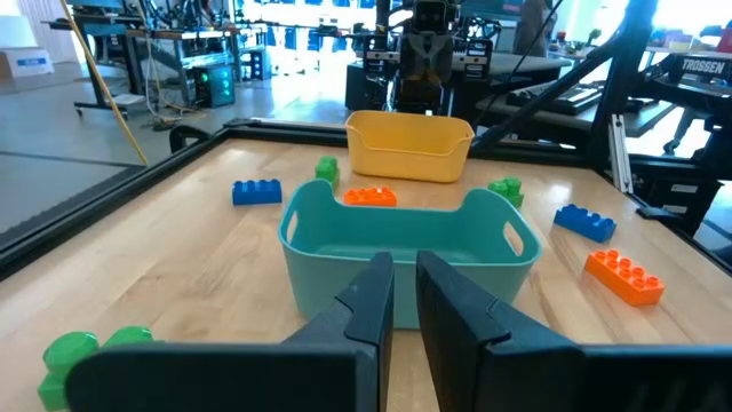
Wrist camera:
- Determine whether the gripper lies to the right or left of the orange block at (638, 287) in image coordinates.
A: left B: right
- A
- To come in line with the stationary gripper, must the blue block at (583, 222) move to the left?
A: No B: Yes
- B
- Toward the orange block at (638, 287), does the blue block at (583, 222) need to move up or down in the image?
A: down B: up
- A
